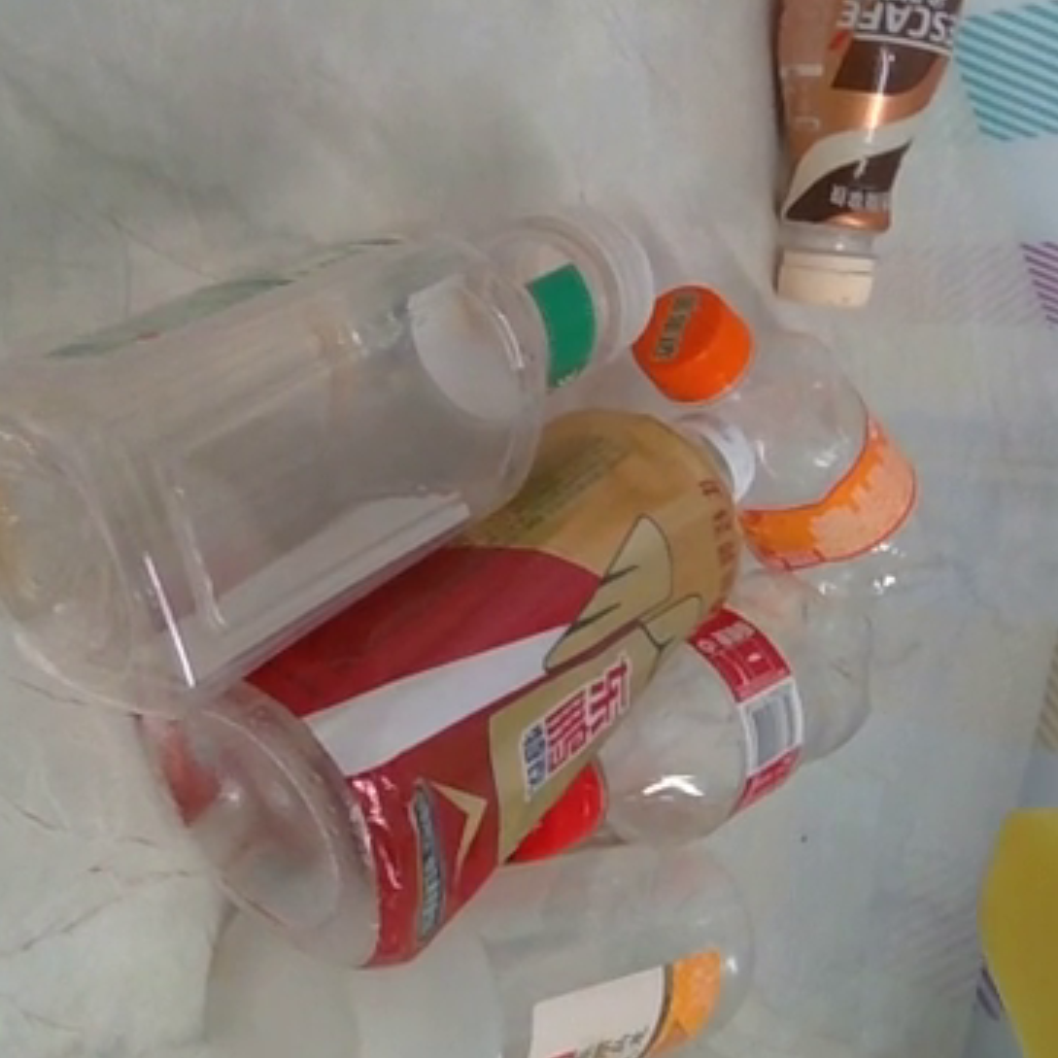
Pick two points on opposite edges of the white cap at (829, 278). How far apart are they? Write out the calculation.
Physical span ≈ 3.2 cm
Edge pixels: (780, 274), (873, 283)
Apparent span = √((873 − 780)² + (283 − 274)²) = 93 px
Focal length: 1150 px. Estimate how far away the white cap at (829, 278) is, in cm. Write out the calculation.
Depth = focal length × physical span ÷ apparent span = 1150 × 3.2 ÷ 93 = 39.6 cm
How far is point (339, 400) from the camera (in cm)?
19.5
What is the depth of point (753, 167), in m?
0.408
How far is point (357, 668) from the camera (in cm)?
20.1
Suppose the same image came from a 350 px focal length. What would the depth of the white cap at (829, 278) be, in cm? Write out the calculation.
Depth = focal length × physical span ÷ apparent span = 350 × 3.2 ÷ 93 = 12.0 cm
